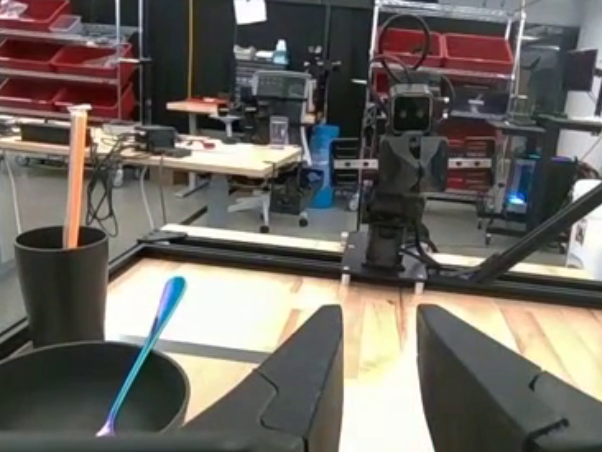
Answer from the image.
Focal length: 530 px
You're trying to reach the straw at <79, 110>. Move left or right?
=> Left, as far as I can tell.
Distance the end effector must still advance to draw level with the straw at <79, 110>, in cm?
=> Something like 28.9 centimeters.
